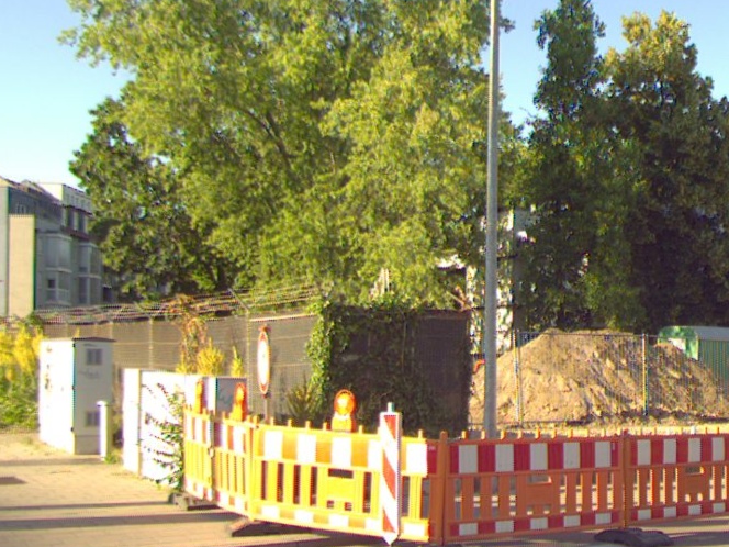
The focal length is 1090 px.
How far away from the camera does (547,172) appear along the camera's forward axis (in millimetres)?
47341

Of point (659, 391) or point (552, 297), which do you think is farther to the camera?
point (552, 297)

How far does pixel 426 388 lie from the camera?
16506 millimetres

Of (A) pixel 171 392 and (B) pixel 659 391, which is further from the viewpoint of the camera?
(B) pixel 659 391

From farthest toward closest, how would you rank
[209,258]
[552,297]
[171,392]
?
1. [209,258]
2. [552,297]
3. [171,392]

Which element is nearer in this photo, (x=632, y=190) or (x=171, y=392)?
(x=171, y=392)

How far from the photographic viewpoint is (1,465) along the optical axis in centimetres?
1619

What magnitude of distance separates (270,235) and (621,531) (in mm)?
32601

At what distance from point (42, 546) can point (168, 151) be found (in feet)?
123

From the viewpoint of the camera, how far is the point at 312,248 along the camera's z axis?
45.1m

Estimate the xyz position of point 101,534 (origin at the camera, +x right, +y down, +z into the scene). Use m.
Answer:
(-2.42, 2.36, 10.56)

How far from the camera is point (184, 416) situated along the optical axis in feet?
42.2

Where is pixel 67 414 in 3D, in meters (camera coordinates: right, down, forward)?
(-4.76, 2.25, 18.68)

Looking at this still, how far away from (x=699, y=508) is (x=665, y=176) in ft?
136

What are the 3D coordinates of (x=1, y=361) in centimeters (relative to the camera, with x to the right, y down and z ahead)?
(-825, 203, 2682)

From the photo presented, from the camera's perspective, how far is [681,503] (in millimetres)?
11123

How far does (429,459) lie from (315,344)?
6.05 meters

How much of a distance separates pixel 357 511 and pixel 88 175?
44430 mm

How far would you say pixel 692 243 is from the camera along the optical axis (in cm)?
5015

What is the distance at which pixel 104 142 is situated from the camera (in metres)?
51.6

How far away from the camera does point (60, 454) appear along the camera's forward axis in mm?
17878

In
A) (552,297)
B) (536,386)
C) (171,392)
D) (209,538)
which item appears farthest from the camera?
(552,297)

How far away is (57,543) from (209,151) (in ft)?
148
